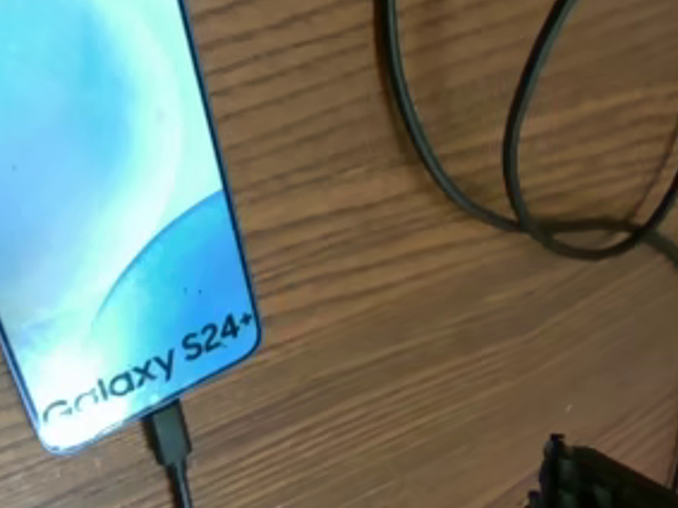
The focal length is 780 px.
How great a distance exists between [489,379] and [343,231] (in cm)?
11.2

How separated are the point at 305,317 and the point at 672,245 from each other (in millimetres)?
202

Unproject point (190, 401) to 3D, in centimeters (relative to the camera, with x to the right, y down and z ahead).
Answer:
(-4.8, 4.7, 24.9)

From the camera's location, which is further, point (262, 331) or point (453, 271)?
point (453, 271)

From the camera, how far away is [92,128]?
0.191 m

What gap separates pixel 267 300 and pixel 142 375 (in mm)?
51

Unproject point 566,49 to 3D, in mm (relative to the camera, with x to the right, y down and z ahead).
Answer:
(83, -77, 309)

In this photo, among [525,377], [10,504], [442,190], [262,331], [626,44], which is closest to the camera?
[10,504]

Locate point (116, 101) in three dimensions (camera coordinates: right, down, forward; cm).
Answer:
(-5.7, -3.9, 19.3)

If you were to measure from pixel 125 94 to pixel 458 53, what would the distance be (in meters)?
0.128

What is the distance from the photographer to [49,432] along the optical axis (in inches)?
8.32

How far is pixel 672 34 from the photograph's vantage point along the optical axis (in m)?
0.346

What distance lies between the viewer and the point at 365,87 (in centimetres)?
25.4

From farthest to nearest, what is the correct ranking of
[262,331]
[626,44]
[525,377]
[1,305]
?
[525,377] → [626,44] → [262,331] → [1,305]

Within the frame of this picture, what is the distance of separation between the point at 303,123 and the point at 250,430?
106mm

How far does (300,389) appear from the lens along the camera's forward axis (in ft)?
0.913

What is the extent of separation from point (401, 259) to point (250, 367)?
6.8 centimetres

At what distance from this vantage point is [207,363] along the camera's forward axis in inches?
9.32

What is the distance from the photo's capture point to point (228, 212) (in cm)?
22.5

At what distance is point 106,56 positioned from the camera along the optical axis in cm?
18.7

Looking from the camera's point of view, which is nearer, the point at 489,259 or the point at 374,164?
the point at 374,164

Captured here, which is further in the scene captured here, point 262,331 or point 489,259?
point 489,259

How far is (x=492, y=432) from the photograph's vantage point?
0.354 m
